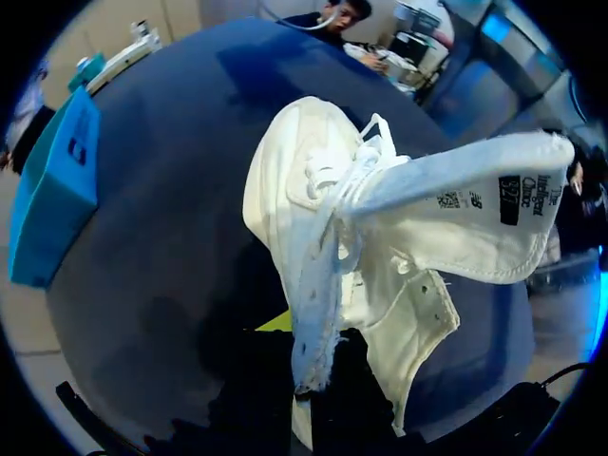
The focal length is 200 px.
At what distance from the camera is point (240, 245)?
0.219m

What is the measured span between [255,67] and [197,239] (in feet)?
1.220

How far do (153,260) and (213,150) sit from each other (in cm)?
17.0

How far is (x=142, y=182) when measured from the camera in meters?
0.225

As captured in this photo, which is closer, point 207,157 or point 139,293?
point 139,293

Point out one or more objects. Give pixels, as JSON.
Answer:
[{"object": "shoe", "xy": [314, 199]}]

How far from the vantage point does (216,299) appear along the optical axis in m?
0.200

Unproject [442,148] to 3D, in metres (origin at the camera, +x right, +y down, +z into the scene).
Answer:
(0.275, -0.165, 0.299)

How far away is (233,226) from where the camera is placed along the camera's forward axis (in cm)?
22.4

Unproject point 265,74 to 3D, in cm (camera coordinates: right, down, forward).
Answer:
(-7.3, -31.6, 30.5)

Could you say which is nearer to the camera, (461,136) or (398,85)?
(461,136)

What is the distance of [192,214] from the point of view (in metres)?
0.222

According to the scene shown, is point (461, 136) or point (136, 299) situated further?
point (461, 136)

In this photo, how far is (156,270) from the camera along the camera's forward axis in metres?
0.199

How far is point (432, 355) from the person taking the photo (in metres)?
0.202

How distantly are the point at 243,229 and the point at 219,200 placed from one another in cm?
4.9

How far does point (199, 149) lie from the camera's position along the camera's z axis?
246mm

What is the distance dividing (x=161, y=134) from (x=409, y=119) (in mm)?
460
